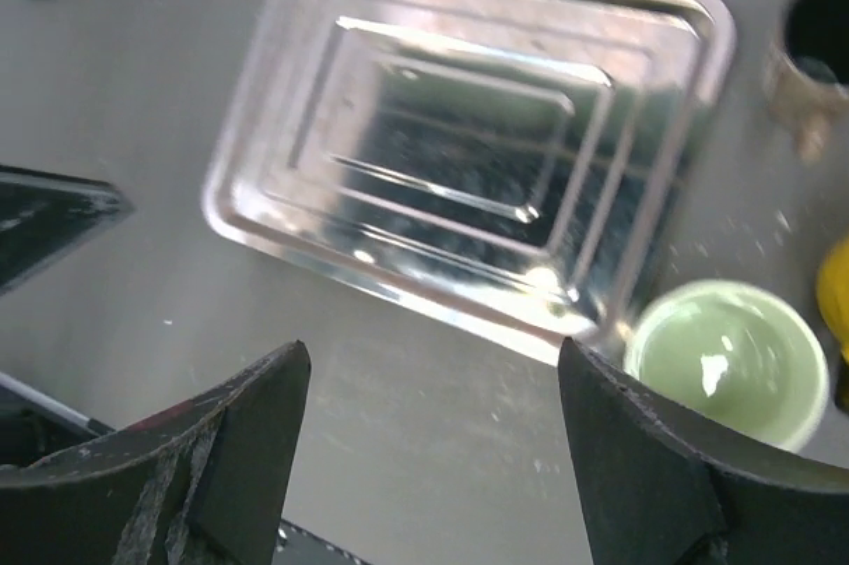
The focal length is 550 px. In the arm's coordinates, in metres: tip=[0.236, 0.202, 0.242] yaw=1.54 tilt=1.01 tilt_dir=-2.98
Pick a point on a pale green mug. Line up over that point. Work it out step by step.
Pale green mug: at (719, 347)
Where the gripper would land: (539, 345)
Gap right in the image ≈ 0.109 m
Gap up in the image ≈ -0.001 m
Image right, in the arm's axes = (cos(yaw), sin(yaw)) = (cos(1.54), sin(1.54)) = (0.031, 1.000)
Image up, in the arm's axes = (-sin(yaw), cos(yaw)) = (-1.000, 0.031)
Move = gap right * image right + gap up * image up = 0.109 * (0.031, 1.000) + (-0.001) * (-1.000, 0.031) = (0.004, 0.109) m
Goal = tip + move = (0.236, 0.202) + (0.004, 0.109) = (0.240, 0.311) m
Length of the move = sqrt(0.004^2 + 0.109^2) = 0.109 m
Lined up before the move (within 0.02 m)? 0.109 >= 0.02, so no
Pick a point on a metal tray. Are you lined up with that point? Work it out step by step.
Metal tray: at (462, 127)
Where the gripper would land: (539, 345)
Gap right in the image ≈ -0.054 m
Gap up in the image ≈ 0.156 m
Image right, in the arm's axes = (cos(yaw), sin(yaw)) = (cos(1.54), sin(1.54)) = (0.031, 1.000)
Image up, in the arm's axes = (-sin(yaw), cos(yaw)) = (-1.000, 0.031)
Move = gap right * image right + gap up * image up = -0.054 * (0.031, 1.000) + 0.156 * (-1.000, 0.031) = (-0.158, -0.049) m
Goal = tip + move = (0.236, 0.202) + (-0.158, -0.049) = (0.078, 0.153) m
Length of the move = sqrt((-0.158)^2 + (-0.049)^2) = 0.165 m
Lined up (within 0.02 m)? 0.165 >= 0.02, so no
